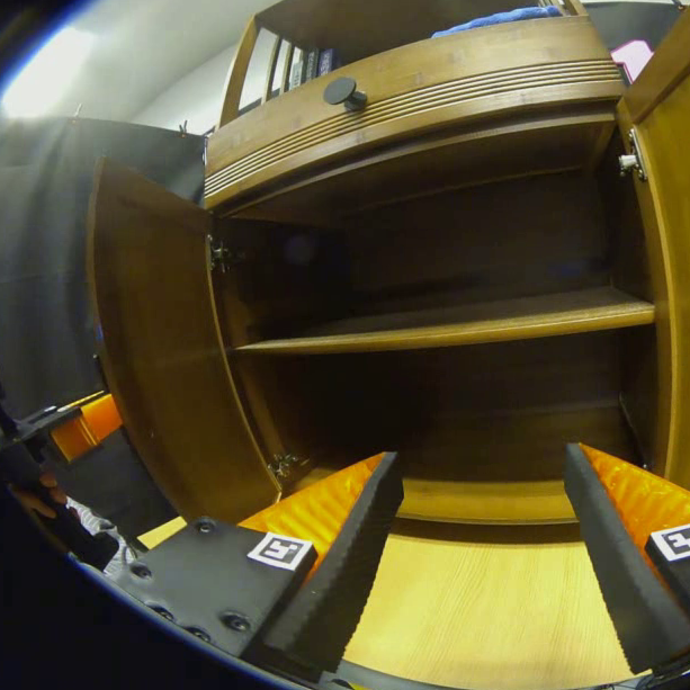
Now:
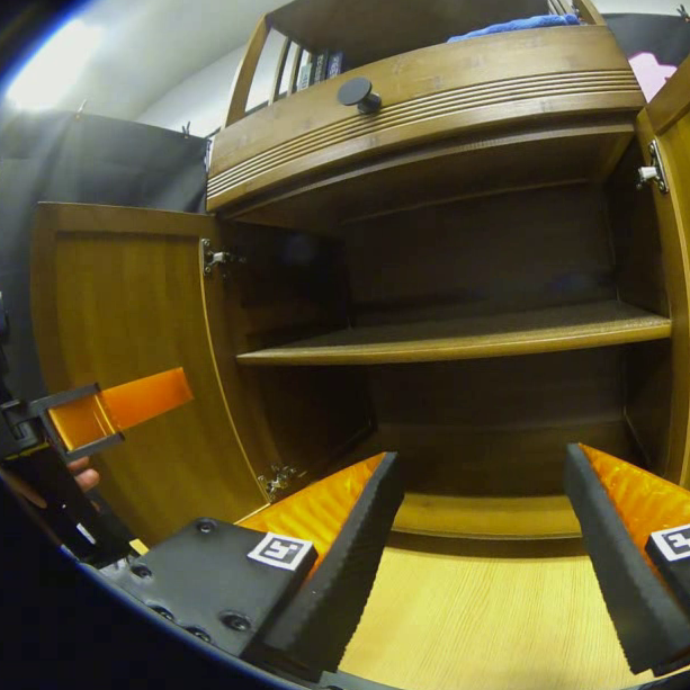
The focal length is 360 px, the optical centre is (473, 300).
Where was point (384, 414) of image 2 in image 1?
[384, 402]
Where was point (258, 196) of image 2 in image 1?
[253, 193]
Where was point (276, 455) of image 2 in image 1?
[278, 444]
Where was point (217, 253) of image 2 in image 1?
[217, 250]
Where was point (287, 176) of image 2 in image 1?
[280, 173]
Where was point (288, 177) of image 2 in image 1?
[281, 174]
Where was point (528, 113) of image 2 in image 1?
[510, 105]
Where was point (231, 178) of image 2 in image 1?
[227, 177]
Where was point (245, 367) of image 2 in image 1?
[246, 358]
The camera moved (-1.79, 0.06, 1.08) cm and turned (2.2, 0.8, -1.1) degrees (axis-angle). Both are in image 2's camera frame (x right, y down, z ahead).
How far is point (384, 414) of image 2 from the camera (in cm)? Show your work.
Same point in image 1: (384, 402)
Lens distortion: too large to triangulate
Depth: about 75.3 cm
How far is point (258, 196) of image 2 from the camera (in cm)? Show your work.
Same point in image 1: (253, 193)
Lens distortion: too large to triangulate
Depth: about 41.5 cm
